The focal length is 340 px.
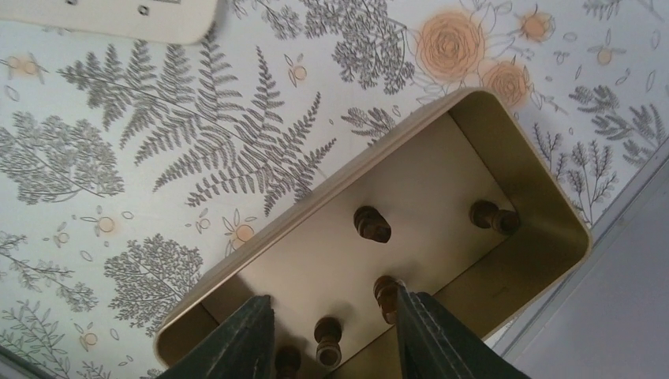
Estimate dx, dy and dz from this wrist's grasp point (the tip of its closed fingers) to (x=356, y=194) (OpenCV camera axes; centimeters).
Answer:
(1.1, -3.3, 11.0)

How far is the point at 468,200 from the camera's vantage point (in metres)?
0.211

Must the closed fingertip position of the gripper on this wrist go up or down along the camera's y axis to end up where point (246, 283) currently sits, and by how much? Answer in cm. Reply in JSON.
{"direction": "down", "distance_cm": 2.2}

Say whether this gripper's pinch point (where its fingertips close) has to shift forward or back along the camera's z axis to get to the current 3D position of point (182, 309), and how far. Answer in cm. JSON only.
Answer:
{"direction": "forward", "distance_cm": 5.2}

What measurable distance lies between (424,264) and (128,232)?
0.596 ft

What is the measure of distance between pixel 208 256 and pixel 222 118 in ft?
0.271

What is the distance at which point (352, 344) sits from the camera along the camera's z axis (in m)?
0.216

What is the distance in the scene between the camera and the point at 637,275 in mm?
260

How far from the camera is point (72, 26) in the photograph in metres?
0.184

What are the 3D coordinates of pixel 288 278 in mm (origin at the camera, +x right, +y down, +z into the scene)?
(-29, 53, 208)

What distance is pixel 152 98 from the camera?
7.59 inches

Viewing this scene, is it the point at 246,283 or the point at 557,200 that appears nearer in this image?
the point at 557,200

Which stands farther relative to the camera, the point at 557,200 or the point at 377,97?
the point at 377,97

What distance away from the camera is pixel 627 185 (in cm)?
22.1

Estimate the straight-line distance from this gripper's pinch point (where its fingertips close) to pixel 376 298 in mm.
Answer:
119

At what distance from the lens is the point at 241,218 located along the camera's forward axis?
204mm

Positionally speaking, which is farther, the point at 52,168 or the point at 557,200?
the point at 52,168

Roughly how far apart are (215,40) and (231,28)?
0.011 m

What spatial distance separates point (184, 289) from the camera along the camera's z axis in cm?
20.7

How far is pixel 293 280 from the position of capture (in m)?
0.209

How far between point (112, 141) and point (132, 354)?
131 millimetres

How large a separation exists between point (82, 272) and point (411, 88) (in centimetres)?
22.6

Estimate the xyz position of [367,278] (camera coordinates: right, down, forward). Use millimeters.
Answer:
(20, 54, 212)

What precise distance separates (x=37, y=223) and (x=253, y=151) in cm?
13.3

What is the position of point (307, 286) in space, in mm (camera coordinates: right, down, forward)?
(-18, 58, 210)
